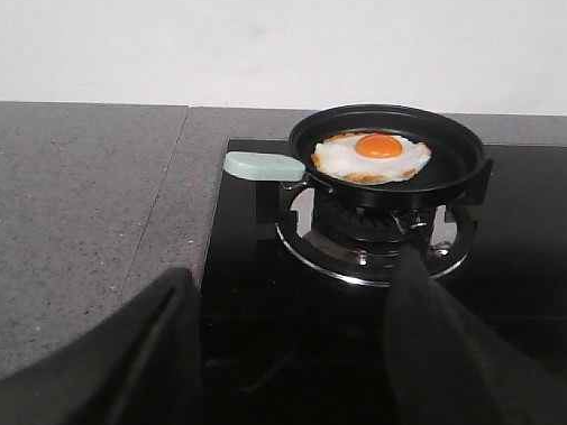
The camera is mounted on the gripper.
Locate a fried egg and estimate the distance from the camera (cm).

(372, 157), 46.5cm

Estimate the distance from the camera to the pan @ (459, 157). Give it in cm.

46.8cm

Where in the image do you see the pale green handle, and how far from the camera (in cm)?

(263, 166), 37.5cm

